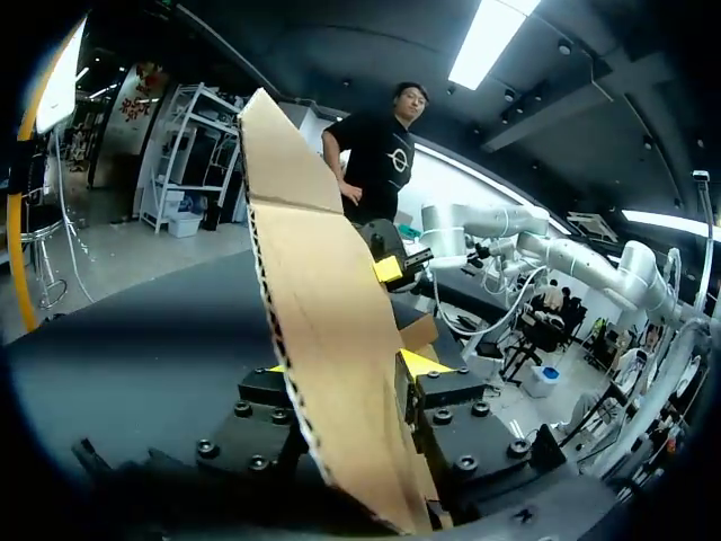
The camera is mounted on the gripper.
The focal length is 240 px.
Operator: How far does pixel [230, 157] lie from the point of view of this shot (m)? Round it.
Robot: 3.0 m
Operator: how far apart pixel [230, 157] and pixel [368, 100]
Answer in m. Round it.
Robot: 3.0 m
Operator: I want to know how far pixel [513, 91] is from the camera. Answer in m. Round it.
Robot: 2.1 m
Operator: pixel [537, 142] or pixel [408, 268] nearer to camera
Robot: Pixel [408, 268]
Operator: how far pixel [408, 268] from pixel [513, 91]
Answer in m. Round it.
Robot: 3.6 m
